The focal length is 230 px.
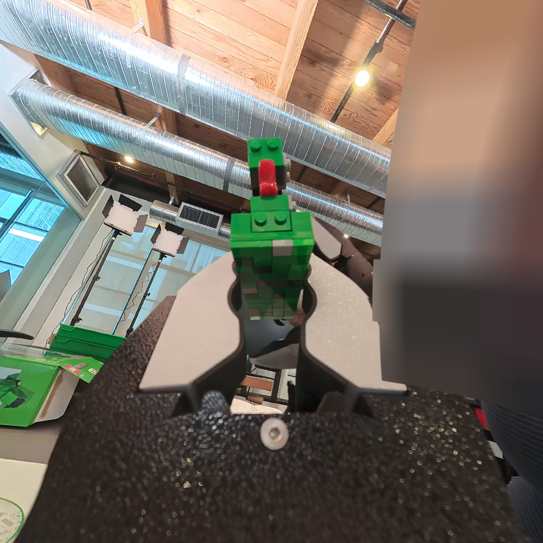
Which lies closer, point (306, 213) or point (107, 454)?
point (107, 454)

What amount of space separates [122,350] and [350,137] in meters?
2.660

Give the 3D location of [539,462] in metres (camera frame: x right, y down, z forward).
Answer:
(0.211, 0.150, 0.184)

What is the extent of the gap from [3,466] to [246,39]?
298.3 cm

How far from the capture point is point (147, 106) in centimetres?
292.3

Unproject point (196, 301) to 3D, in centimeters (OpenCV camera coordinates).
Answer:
(-2.9, 1.2, 9.0)

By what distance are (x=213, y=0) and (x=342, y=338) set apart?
2.977 m

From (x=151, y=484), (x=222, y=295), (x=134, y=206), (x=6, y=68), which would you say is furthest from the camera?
(x=6, y=68)

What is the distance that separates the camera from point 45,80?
2.555 m

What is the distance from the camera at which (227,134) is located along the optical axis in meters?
3.038

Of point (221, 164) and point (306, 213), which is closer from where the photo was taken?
point (306, 213)

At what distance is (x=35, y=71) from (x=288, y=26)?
102.50 inches

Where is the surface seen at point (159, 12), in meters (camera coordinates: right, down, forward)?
(-0.956, -2.219, 2.002)

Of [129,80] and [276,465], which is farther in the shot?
[129,80]

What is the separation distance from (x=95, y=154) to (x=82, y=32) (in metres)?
2.153

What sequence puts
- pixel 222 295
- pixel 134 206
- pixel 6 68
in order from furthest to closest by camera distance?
pixel 6 68, pixel 134 206, pixel 222 295

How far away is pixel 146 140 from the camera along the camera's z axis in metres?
2.532

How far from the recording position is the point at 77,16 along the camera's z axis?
1769 millimetres

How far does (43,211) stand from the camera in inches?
158.47

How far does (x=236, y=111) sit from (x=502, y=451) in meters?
2.532

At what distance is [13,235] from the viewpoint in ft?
12.576

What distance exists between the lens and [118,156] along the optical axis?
11.898 feet

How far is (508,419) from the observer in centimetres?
20.6
